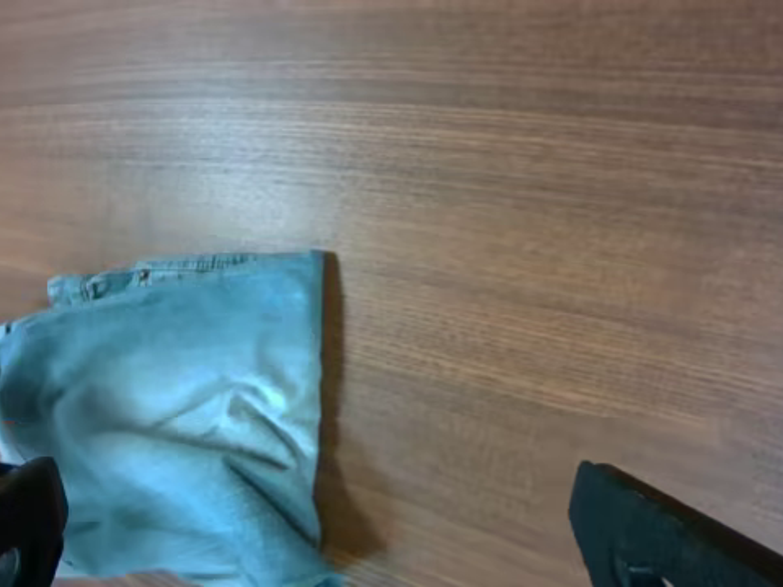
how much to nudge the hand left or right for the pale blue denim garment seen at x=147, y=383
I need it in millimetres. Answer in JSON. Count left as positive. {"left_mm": 133}
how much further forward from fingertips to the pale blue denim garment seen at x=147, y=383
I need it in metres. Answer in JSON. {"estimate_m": 0.246}
